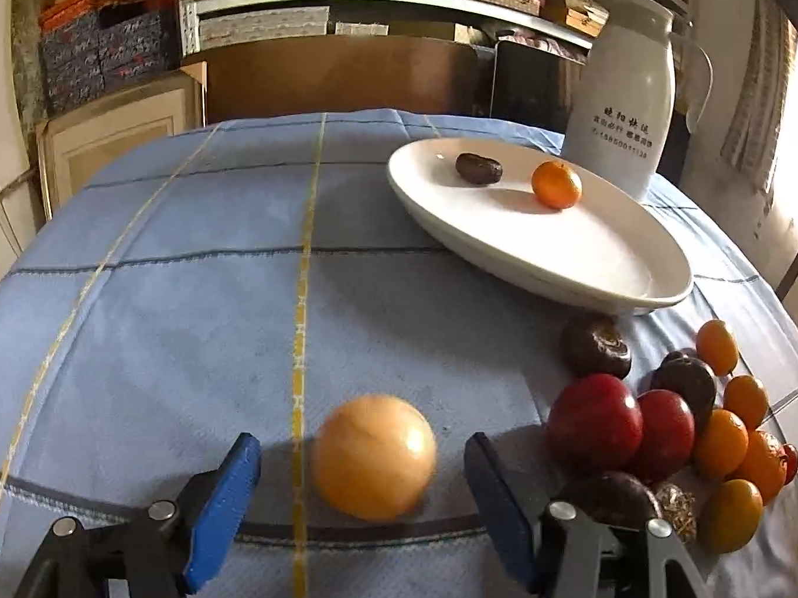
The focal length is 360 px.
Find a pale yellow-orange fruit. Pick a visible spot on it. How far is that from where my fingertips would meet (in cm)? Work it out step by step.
Where the fingertips would meet: at (361, 442), depth ≈ 13.1 cm
Pale yellow-orange fruit: at (375, 457), depth ≈ 10.3 cm
Forward = object depth - fingertip depth = 10.3 - 13.1 = -2.8 cm
Right of the fingertips ≈ 0.4 cm
Down from the fingertips ≈ -0.3 cm
Distance = √(forward² + right² + down²) = √((-2.8)² + 0.4² + (-0.3)²) = 2.8 cm
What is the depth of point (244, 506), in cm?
9.5
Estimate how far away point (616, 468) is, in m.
0.105
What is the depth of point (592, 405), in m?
0.111
